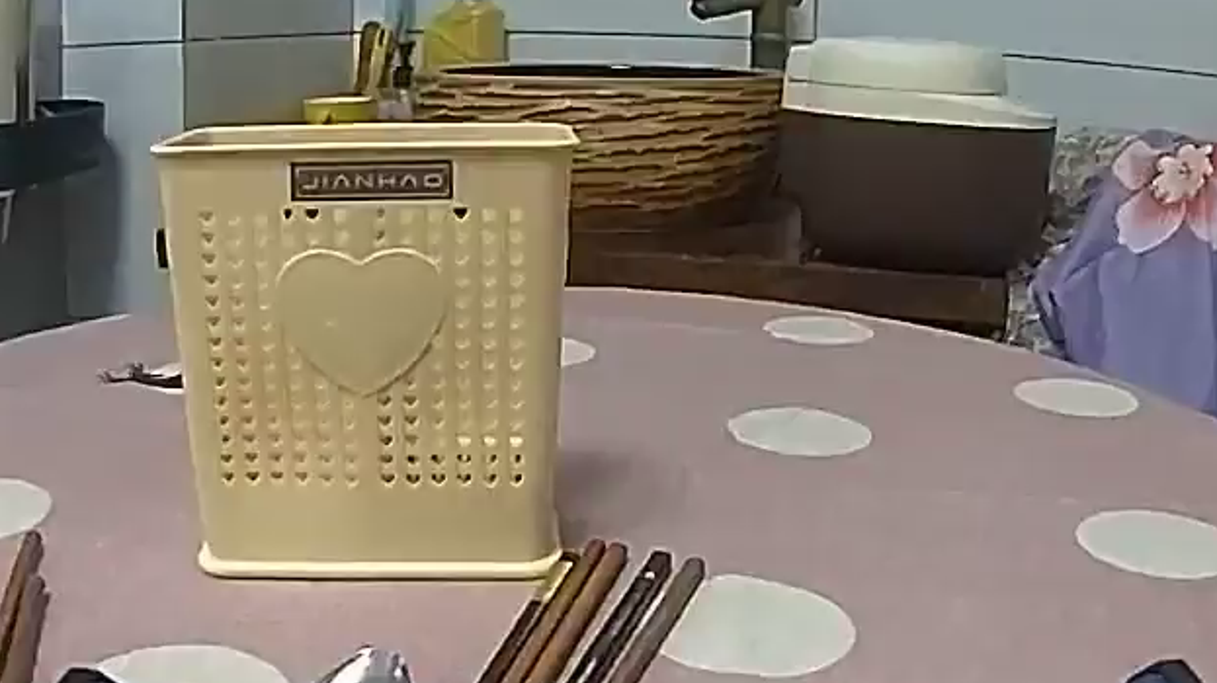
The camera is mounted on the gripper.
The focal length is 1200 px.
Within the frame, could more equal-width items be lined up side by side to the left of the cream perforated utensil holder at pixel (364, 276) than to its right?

No.

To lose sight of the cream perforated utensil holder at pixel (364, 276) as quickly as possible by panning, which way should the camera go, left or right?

Right.

